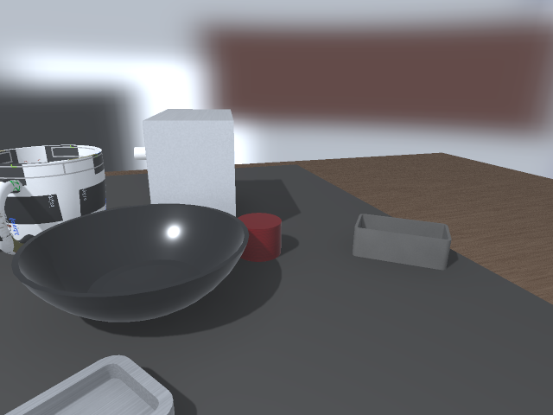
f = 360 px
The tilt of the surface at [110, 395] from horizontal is 0 deg.
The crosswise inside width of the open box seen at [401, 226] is 32 mm.
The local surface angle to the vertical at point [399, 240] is 0 deg.
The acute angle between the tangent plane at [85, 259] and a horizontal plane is 44 deg.
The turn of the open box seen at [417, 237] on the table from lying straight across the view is 19 deg.
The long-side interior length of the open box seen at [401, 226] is 65 mm.
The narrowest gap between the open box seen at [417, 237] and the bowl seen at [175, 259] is 91 mm.
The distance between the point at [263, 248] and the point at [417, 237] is 115 mm.
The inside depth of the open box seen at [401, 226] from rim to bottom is 22 mm.
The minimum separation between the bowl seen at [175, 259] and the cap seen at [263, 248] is 11 mm.
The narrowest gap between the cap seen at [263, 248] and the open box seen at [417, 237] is 58 mm.
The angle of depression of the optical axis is 19 deg.
